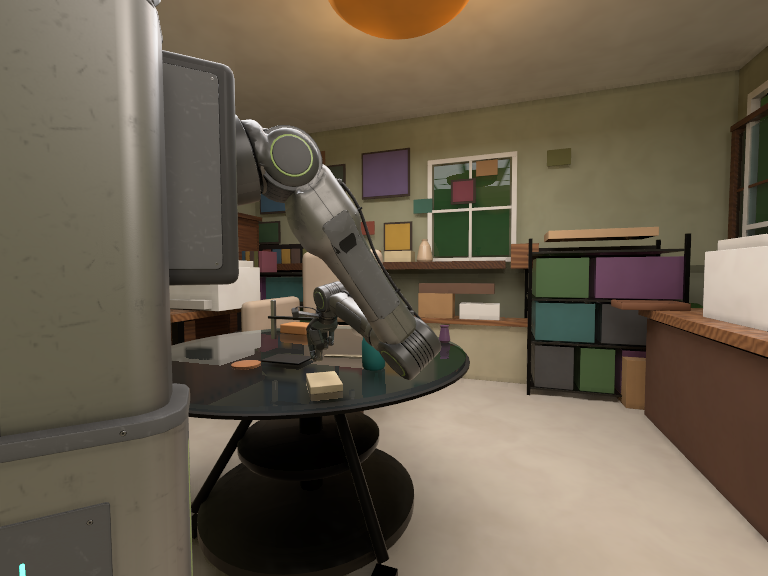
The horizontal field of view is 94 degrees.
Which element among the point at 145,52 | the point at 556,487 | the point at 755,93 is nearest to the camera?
the point at 145,52

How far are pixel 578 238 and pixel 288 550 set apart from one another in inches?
118.79

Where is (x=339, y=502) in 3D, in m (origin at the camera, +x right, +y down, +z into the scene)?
(-0.180, 0.870, 1.446)

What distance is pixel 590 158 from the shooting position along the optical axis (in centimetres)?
356.8

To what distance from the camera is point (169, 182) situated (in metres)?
0.443

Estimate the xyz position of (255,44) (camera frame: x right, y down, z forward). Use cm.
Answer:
(-100.2, -190.0, 278.1)

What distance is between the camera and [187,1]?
233.7 cm

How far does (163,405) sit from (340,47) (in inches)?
125.60

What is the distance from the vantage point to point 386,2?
6.376ft

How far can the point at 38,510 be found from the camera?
297 millimetres

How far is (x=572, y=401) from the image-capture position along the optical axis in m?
2.932

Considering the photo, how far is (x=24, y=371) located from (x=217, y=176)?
285 mm

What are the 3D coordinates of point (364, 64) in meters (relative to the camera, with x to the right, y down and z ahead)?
(-0.167, -1.916, 3.057)

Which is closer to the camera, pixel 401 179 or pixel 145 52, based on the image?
pixel 145 52

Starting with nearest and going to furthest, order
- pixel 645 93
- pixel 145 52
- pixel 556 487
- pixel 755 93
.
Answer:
pixel 145 52, pixel 556 487, pixel 755 93, pixel 645 93

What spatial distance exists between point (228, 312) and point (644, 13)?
3923 mm

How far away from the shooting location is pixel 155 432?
332 mm

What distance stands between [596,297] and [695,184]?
1594 millimetres

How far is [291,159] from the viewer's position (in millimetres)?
564

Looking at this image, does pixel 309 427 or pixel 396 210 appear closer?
pixel 309 427

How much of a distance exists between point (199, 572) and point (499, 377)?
2824mm

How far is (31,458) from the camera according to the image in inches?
11.55

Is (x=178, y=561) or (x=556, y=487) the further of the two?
(x=556, y=487)
